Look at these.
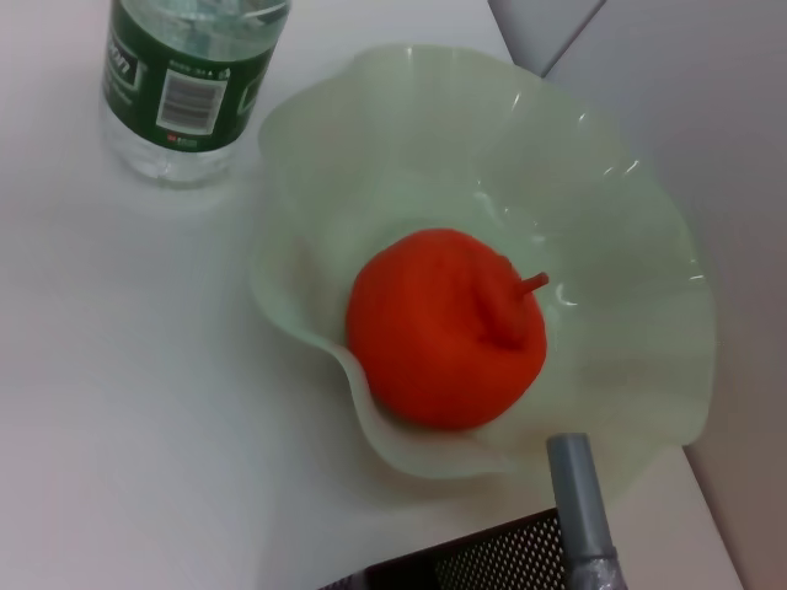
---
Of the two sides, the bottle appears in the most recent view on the left.
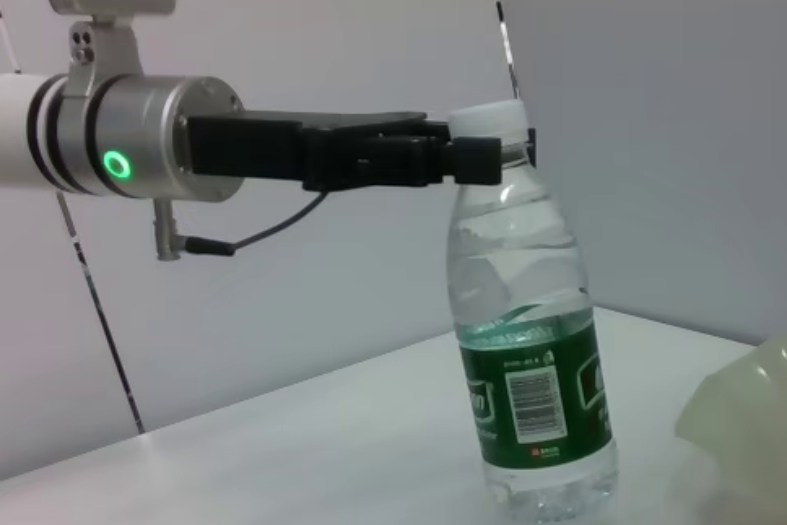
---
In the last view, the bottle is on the right.
